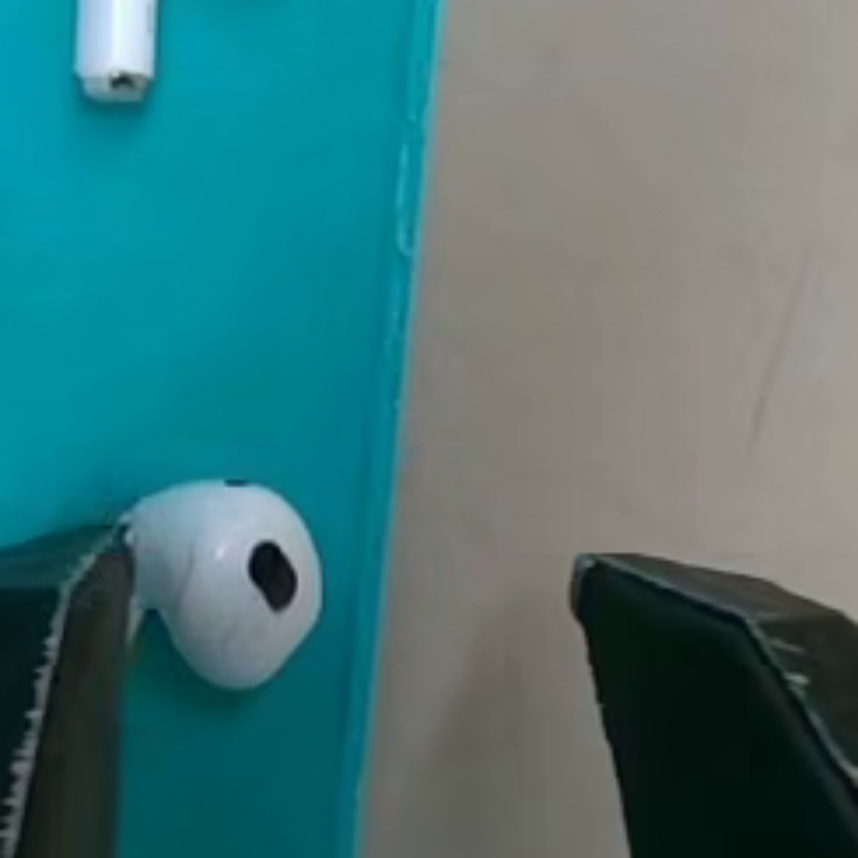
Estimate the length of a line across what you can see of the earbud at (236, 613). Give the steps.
Physical span ≈ 1.8 cm
Edges: (208, 481), (253, 687)
Span in pixels = √((253 − 208)² + (687 − 481)²) = 211 px
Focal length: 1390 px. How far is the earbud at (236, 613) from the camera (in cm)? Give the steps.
Depth = focal length × physical span / span in pixels = 1390 × 1.8 / 211 = 11.9 cm
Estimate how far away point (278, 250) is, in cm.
11.8
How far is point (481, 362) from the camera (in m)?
0.121
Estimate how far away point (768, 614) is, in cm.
7.9
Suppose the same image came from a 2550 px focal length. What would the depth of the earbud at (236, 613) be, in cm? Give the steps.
Depth = focal length × physical span / span in pixels = 2550 × 1.8 / 211 = 21.8 cm
